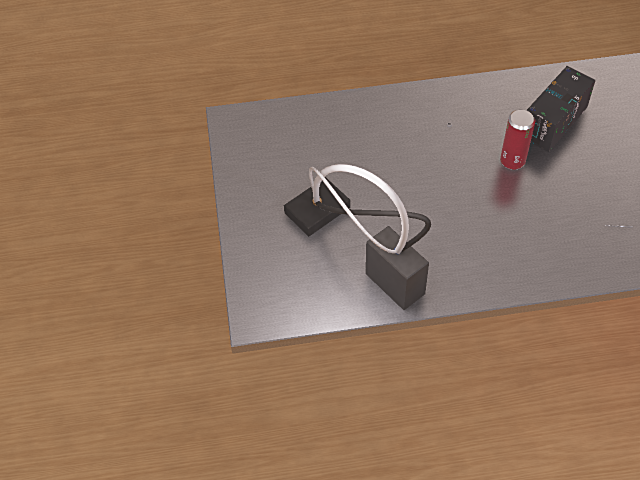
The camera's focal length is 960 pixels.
<question>The point at column 617, row 226 and the can seen at column 517, row 139: distance? Round it.</question>
<answer>Approx. 0.3 m</answer>
<question>Say the depth of the can seen at column 517, row 139. Round it.</question>
<answer>Approx. 1.9 m</answer>
<question>how far away is the box seen at column 560, row 106 from the camera in this shot
Round it.</question>
<answer>Approx. 2.0 m</answer>
<question>please estimate depth for the point at column 461, row 222
Round it.</question>
<answer>Approx. 1.9 m</answer>
<question>Please tell me the depth of the point at column 617, row 226 as seen from the camera. Round it.</question>
<answer>Approx. 1.9 m</answer>
<question>How far back from the lens is the point at column 42, row 321? Round it.</question>
<answer>Approx. 2.6 m</answer>
